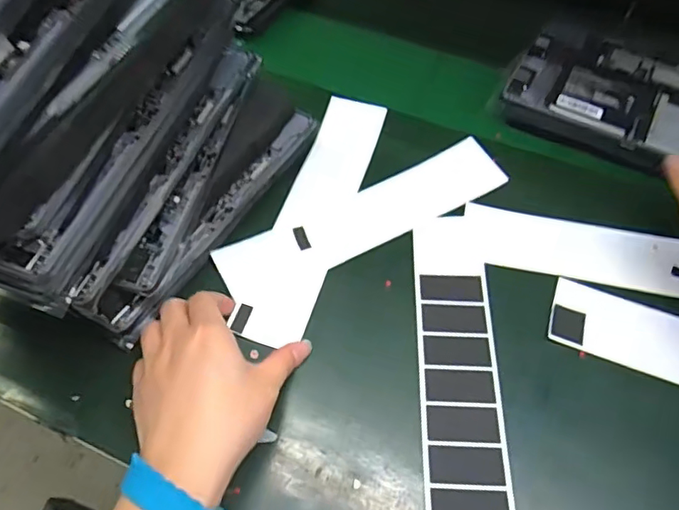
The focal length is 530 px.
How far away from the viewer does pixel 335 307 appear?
41.5 centimetres

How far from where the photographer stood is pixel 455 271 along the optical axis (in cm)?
43.2

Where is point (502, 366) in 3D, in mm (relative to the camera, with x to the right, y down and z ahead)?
(120, 82, 389)

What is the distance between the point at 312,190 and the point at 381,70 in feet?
0.628

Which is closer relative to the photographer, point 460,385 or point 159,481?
point 159,481

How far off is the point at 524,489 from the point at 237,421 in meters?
0.193

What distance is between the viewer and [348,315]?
1.350 ft

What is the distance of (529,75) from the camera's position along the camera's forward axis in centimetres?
54.1

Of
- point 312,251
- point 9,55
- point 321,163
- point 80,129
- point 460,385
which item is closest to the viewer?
point 9,55

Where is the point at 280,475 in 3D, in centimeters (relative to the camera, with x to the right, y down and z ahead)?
(-3.9, 14.5, 34.7)

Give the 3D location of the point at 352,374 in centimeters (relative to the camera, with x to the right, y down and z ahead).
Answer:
(1.0, 8.7, 38.6)

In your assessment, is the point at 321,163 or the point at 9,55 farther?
the point at 321,163

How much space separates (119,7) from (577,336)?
382mm

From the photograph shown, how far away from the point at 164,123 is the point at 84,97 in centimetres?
8.6

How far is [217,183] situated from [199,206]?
27 mm

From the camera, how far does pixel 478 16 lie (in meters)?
1.079

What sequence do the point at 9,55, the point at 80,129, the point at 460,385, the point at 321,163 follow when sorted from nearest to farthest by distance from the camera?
the point at 9,55 → the point at 80,129 → the point at 460,385 → the point at 321,163

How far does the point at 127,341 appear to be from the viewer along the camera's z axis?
1.234 ft

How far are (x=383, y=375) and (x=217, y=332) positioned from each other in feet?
0.416

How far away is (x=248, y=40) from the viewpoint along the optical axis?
1.903 ft

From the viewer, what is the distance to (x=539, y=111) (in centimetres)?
51.6

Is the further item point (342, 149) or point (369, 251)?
point (342, 149)

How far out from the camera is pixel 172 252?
384mm
